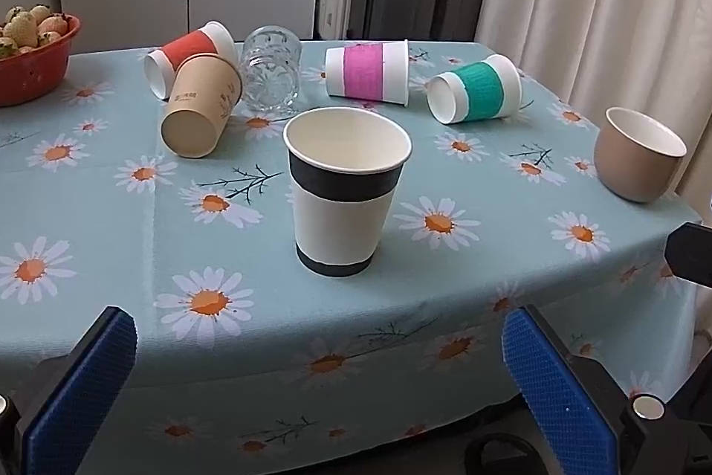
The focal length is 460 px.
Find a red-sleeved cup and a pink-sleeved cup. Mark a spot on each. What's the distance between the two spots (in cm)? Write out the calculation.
Red-sleeved cup: at (179, 48), depth ~ 47.2 cm
Pink-sleeved cup: at (367, 71), depth ~ 48.6 cm
Gap in the image plane ~ 20.7 cm
Depth gap = 48.6 - 47.2 = 1.4 cm
Straight-line distance = sqrt(gap in the image plane**2 + depth gap**2) = sqrt(20.7**2 + 1.4**2) = 20.7 cm
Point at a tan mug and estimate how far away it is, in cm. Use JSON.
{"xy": [638, 153], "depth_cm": 36.0}
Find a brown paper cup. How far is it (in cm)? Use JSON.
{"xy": [202, 116], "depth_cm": 37.0}
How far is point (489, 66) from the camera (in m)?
0.478
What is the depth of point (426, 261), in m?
0.318
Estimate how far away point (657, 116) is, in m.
0.812
